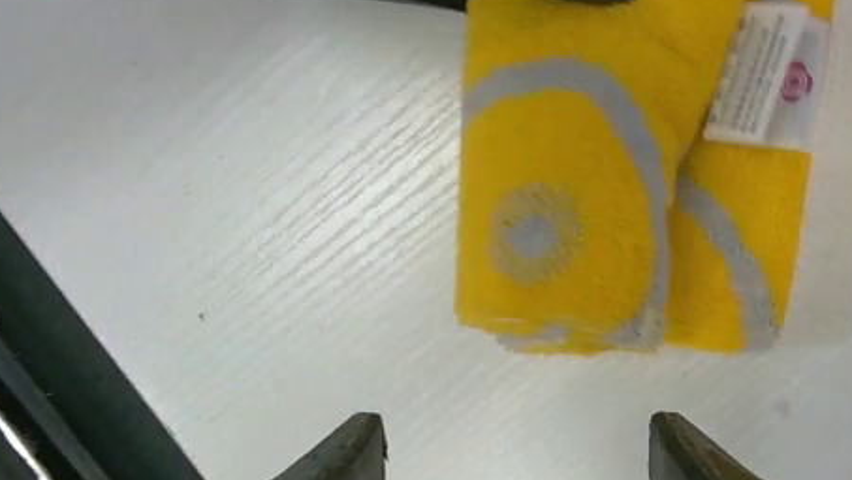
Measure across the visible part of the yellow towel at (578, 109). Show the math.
Physical size ~ 5.2 cm
Endpoints: (465, 99), (701, 121)
Apparent size = sqrt((701 - 465)**2 + (121 - 99)**2) = 237 px
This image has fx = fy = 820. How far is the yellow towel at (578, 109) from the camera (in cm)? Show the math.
Depth = focal length * physical size / apparent size = 820 * 5.2 / 237 = 18.0 cm
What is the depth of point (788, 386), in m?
0.214
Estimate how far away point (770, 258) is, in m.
0.196
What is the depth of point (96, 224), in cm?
24.2
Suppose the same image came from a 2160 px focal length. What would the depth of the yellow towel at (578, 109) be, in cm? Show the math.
Depth = focal length * physical size / apparent size = 2160 * 5.2 / 237 = 47.4 cm
